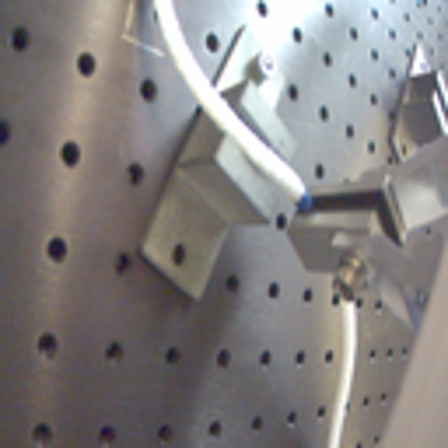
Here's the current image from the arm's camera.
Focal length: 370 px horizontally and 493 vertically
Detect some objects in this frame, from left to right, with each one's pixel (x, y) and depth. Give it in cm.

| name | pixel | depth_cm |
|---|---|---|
| metal angle bracket | [211, 187] | 13.3 |
| metal angle bracket | [421, 120] | 23.6 |

